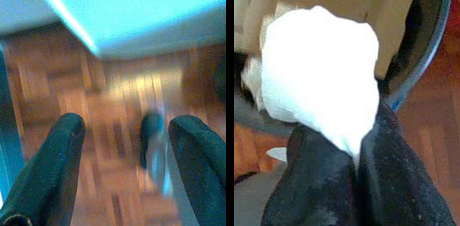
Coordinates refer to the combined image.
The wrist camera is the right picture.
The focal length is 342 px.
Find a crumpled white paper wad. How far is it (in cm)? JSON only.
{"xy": [317, 76], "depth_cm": 6.7}
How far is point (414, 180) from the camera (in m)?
0.06
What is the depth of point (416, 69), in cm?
34.6
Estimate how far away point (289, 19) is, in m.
0.07
